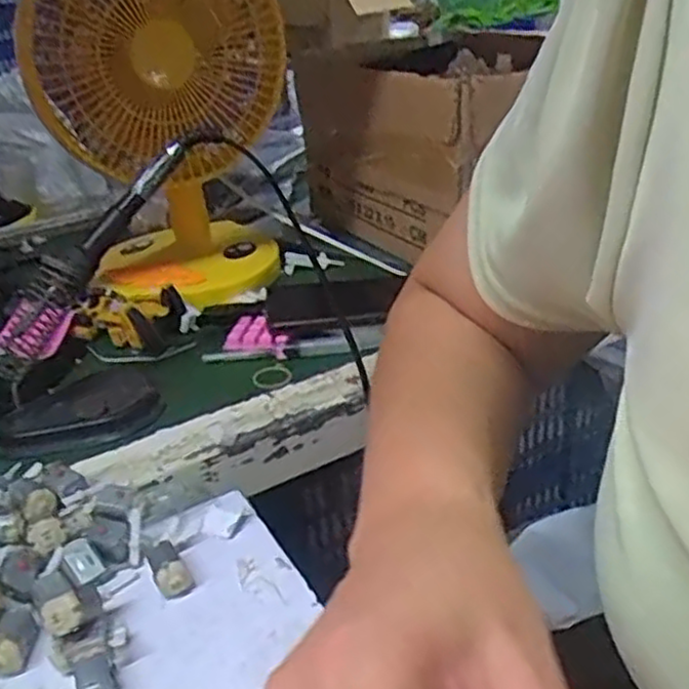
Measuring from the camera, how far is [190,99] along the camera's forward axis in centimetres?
62.3

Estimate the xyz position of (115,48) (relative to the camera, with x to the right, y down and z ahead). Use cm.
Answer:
(-18.9, -24.4, 62.8)

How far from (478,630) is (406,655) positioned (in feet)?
0.083

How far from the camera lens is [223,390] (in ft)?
1.859

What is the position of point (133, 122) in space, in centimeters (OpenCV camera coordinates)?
(-17.3, -18.3, 62.8)

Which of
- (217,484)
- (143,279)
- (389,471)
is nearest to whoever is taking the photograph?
(389,471)

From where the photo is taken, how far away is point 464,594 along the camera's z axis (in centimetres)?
20.0

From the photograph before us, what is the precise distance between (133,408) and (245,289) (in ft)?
0.696

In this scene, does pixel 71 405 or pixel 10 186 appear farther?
pixel 10 186

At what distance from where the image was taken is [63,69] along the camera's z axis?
59.7 cm

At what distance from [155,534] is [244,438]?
0.292ft

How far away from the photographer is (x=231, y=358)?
618 millimetres

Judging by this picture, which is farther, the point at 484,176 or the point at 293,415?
the point at 293,415

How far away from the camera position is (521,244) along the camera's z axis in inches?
11.85

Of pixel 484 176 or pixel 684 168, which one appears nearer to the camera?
pixel 684 168

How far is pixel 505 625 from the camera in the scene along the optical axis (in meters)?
0.200

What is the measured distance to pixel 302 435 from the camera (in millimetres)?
520

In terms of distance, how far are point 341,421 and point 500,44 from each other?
0.535m

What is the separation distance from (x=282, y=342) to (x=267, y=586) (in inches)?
10.01

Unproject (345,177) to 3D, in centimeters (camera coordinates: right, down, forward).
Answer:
(0.0, -18.2, 83.9)

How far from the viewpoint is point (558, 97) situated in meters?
0.268

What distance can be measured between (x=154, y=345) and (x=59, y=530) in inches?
9.94

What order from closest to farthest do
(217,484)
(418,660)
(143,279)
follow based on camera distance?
1. (418,660)
2. (217,484)
3. (143,279)
